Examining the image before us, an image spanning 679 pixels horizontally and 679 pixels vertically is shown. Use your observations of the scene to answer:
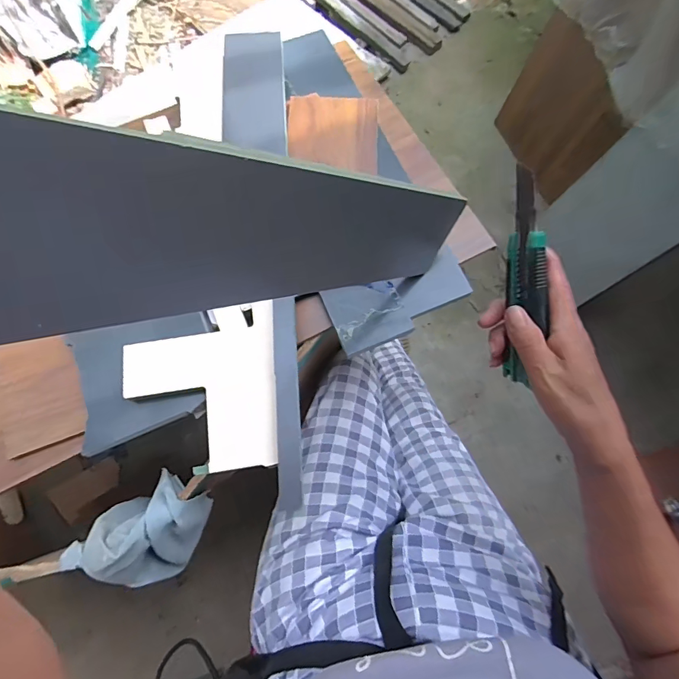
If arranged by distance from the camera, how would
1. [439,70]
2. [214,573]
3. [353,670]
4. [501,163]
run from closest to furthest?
[353,670]
[214,573]
[501,163]
[439,70]

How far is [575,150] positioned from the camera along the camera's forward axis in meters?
1.186

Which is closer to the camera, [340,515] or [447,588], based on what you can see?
[447,588]

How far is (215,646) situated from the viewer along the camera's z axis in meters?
0.959

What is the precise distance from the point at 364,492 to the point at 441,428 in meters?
0.226

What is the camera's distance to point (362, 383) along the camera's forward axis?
0.638 meters

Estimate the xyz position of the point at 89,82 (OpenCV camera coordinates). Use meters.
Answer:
(-0.955, -0.984, 1.563)

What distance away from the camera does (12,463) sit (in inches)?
19.90

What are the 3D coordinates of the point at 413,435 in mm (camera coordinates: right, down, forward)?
(121, 156, 677)

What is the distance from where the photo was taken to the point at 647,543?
311 mm

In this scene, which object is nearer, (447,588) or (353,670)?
(353,670)

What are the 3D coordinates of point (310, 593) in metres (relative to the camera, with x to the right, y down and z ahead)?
(-0.031, 0.270, 0.443)

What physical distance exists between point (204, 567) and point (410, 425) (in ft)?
2.169

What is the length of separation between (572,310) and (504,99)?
145.6 centimetres

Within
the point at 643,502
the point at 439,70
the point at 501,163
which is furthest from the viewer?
the point at 439,70

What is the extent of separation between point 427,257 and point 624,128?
85.1 centimetres

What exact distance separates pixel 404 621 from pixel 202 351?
351 millimetres

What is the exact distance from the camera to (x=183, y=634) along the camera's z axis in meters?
0.959

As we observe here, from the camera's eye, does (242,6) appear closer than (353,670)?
No

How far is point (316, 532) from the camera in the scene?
0.479m

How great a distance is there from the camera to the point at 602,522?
1.105ft

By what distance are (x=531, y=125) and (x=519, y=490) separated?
44.30 inches

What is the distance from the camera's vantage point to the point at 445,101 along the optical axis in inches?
57.98
